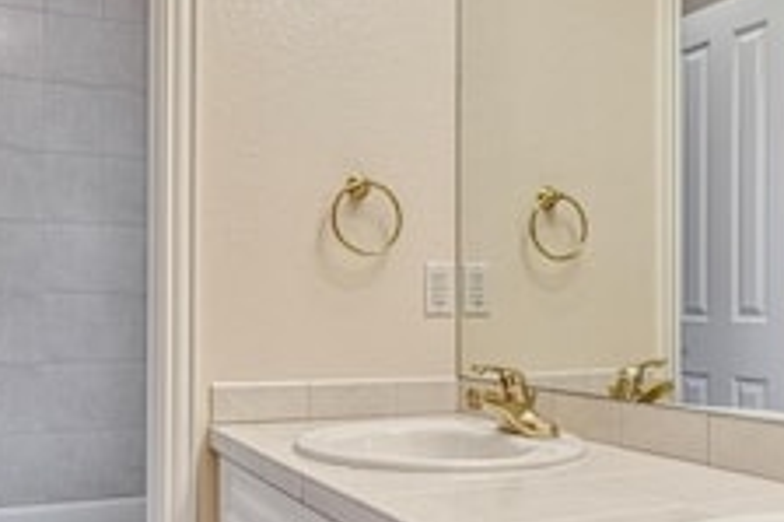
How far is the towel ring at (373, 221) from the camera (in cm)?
187.4
